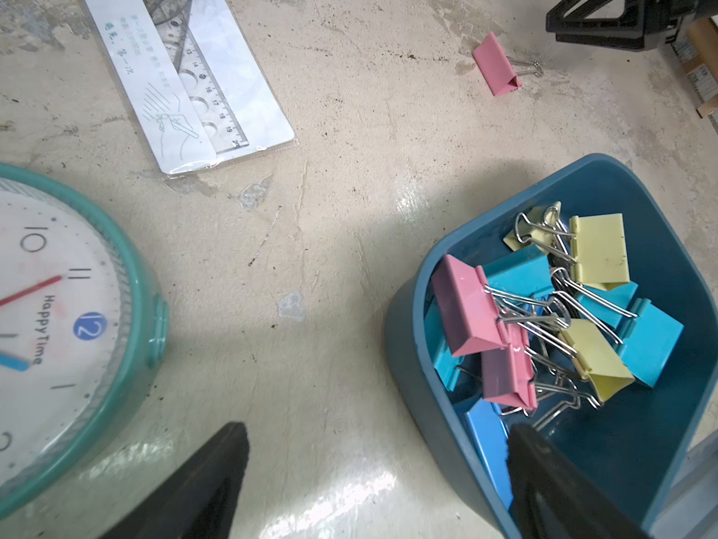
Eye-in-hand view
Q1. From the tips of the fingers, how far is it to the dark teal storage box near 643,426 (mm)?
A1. 195 mm

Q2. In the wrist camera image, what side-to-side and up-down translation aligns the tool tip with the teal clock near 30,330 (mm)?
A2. left 123 mm; up 22 mm

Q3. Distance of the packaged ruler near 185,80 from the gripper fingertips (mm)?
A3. 209 mm

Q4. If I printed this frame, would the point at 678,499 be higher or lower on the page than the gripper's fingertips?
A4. lower

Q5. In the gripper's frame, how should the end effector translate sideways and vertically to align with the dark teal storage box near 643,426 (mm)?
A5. right 163 mm; down 84 mm

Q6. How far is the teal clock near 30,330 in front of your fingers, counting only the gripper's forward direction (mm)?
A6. 22 mm

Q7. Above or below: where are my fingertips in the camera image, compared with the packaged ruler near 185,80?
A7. below

